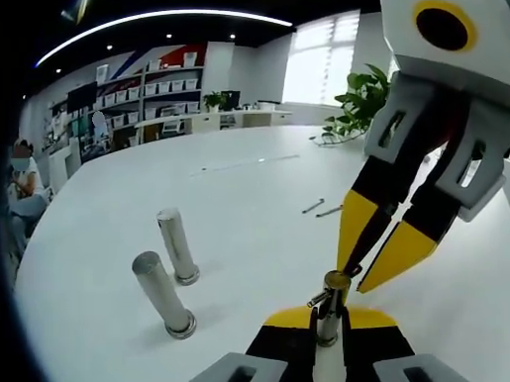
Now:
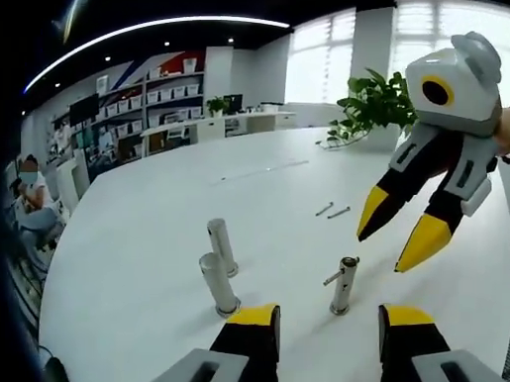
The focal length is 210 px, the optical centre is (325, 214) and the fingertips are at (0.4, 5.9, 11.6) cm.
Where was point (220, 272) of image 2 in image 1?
[160, 280]
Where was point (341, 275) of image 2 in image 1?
[327, 297]
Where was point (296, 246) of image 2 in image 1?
[274, 250]
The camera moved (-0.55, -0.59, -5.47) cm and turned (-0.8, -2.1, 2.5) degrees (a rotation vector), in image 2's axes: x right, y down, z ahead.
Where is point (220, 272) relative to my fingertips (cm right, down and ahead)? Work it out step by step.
Same point in image 1: (160, 280)
Lens distortion: too large to triangulate
Depth by eye ≈ 14.4 cm
Right of the camera ≈ -8.2 cm
Down from the camera ≈ 4.6 cm
Offset = (right, down, depth) - fingertips = (-8.2, 4.6, 14.4) - (0.4, 5.9, 11.6) = (-8.6, -1.3, 2.8) cm
Would the fingertips close on that exact spot? no
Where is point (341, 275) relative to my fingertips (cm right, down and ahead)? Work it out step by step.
Same point in image 1: (327, 297)
Lens distortion: too large to triangulate
Depth by eye ≈ 15.7 cm
Right of the camera = (x - centre x) * depth / focal length = (341 - 325) * 15.7 / 210 = 1.2 cm
Down from the camera = (y - centre y) * depth / focal length = (275 - 214) * 15.7 / 210 = 4.6 cm
Offset = (right, down, depth) - fingertips = (1.2, 4.6, 15.7) - (0.4, 5.9, 11.6) = (0.8, -1.3, 4.1) cm
Would the fingertips close on that exact spot? no
